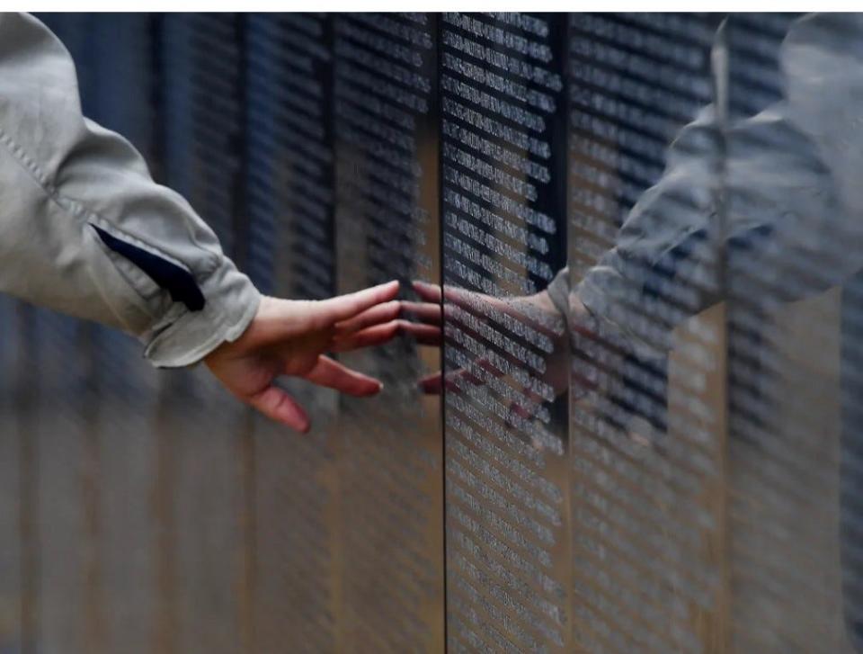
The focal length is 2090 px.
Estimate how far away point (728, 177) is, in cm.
139.0
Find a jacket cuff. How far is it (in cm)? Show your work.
Location: (206, 322)
Edges: (151, 362), (251, 282)
Apparent size = √((251 − 151)² + (362 − 282)²) = 128 px
Actual size ≈ 11.3 cm
Distance from the camera = focal length × actual size ÷ apparent size = 2090 × 11.3 ÷ 128 = 184.5 cm
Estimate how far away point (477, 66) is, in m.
1.610
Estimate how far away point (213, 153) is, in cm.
206.7
